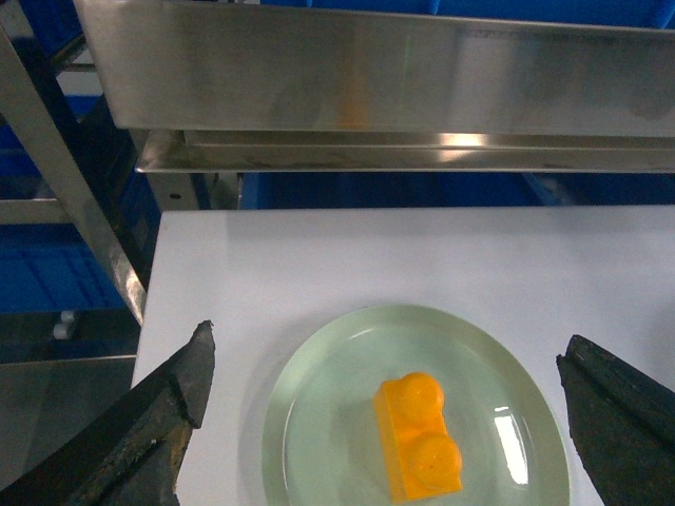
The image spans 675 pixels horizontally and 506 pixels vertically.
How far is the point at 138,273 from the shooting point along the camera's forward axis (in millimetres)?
551

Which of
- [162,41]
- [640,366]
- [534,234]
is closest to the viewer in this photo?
[162,41]

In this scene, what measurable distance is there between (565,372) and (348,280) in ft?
0.775

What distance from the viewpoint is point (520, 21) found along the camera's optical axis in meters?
0.229

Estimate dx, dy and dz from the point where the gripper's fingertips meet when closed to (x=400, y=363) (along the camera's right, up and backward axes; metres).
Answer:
(0.028, -0.046, -0.191)

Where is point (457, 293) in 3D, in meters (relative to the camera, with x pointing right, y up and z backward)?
(0.087, -0.024, -0.336)

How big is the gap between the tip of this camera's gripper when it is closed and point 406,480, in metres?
0.139

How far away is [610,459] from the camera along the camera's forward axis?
8.4 cm

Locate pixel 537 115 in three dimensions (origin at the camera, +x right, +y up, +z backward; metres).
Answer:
(0.122, 0.095, -0.274)

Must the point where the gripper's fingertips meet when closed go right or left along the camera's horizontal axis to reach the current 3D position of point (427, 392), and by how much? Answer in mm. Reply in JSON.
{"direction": "right", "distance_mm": 34}

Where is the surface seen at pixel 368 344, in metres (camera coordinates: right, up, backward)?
(0.015, -0.056, -0.295)

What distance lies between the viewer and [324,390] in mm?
273

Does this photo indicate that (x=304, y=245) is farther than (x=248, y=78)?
Yes

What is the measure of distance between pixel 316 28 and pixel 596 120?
19.4 cm

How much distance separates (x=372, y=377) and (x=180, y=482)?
5.02 inches

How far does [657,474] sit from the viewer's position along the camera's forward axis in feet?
0.235

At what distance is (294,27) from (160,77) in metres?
0.076

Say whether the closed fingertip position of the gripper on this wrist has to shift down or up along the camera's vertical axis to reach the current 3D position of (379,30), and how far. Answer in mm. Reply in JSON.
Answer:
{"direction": "up", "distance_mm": 144}

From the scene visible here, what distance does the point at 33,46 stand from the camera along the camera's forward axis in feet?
1.079

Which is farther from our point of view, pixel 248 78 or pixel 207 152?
pixel 207 152

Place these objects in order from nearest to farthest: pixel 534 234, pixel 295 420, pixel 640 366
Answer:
pixel 295 420 → pixel 640 366 → pixel 534 234

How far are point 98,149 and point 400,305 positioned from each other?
35.7 cm

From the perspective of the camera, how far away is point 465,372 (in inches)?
11.49

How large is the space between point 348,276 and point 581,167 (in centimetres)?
19.3

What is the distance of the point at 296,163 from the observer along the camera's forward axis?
29.0cm

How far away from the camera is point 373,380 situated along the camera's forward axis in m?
0.282

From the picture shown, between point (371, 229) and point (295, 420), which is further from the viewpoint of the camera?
point (371, 229)
